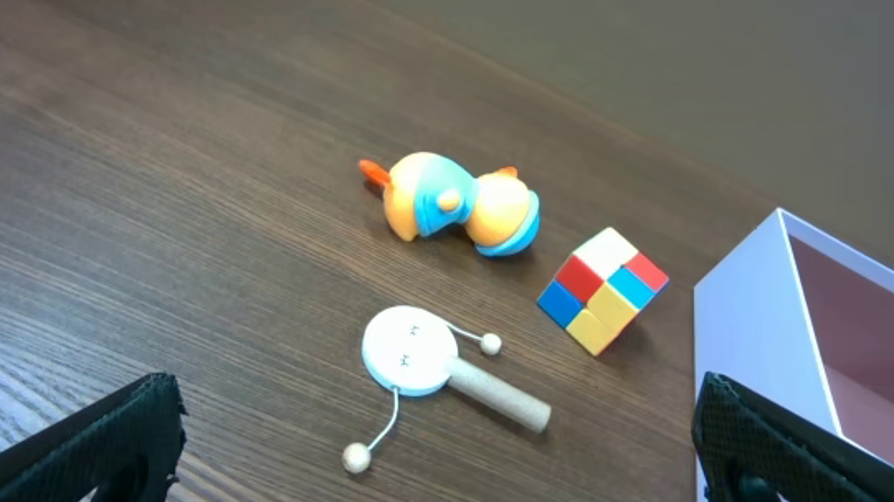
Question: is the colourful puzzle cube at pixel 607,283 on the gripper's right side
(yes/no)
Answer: Yes

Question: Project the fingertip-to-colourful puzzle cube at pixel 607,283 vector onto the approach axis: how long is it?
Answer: 190 mm along the approach axis.

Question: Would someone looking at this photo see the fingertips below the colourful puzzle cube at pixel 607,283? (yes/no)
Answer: Yes.

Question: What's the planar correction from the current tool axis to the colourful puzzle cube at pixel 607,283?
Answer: The gripper should go 97 mm to the right and 102 mm down.

